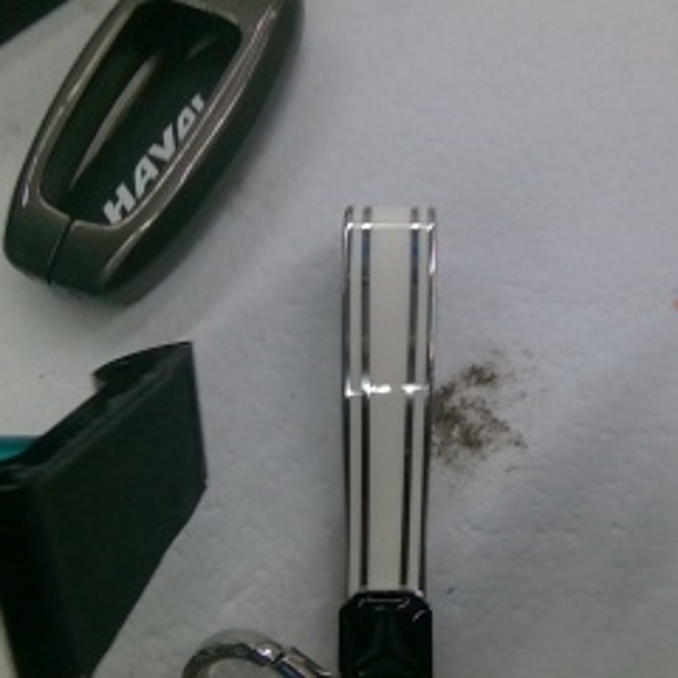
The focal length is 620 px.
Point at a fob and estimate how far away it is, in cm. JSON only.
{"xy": [148, 134], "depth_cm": 13.0}
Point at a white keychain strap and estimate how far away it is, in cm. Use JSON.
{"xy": [388, 394], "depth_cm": 11.3}
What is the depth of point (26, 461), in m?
0.061
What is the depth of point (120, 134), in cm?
13.0
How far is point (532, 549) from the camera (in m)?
0.120
